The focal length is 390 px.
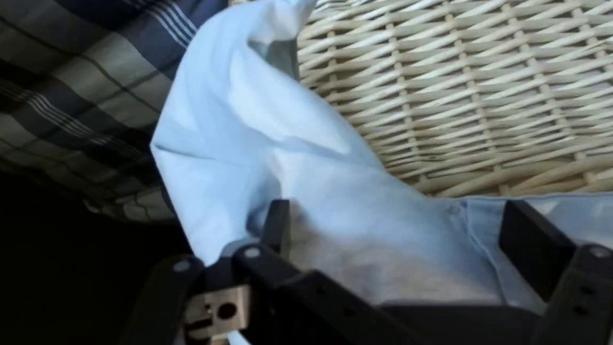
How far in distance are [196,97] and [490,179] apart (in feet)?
0.552

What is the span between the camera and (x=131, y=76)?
60.8 centimetres

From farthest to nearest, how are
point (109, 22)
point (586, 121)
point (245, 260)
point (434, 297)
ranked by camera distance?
point (109, 22) → point (586, 121) → point (434, 297) → point (245, 260)

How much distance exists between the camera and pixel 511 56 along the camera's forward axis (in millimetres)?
265

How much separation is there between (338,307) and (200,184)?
117mm

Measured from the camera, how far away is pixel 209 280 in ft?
0.367

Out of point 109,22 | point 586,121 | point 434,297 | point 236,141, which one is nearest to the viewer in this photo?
point 434,297

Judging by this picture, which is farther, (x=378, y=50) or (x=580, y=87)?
(x=378, y=50)

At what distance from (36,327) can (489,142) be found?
3.183 feet

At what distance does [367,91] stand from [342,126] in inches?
4.13

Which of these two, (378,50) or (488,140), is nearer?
(488,140)

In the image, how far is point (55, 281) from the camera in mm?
902

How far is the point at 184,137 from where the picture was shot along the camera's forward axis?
194 millimetres

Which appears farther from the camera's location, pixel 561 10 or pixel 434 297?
pixel 561 10

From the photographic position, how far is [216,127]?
0.188m

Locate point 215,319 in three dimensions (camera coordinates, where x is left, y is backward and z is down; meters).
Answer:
(0.026, -0.115, 0.043)

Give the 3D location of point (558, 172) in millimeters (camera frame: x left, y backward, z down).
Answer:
(-145, -221, 0)

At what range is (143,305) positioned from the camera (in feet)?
0.310

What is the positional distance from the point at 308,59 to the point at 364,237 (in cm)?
17.7

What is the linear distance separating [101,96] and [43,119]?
13.8cm

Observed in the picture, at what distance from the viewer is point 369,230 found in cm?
16.8

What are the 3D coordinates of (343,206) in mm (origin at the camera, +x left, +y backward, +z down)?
(-16, -171, 15)

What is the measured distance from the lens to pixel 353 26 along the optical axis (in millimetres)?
306
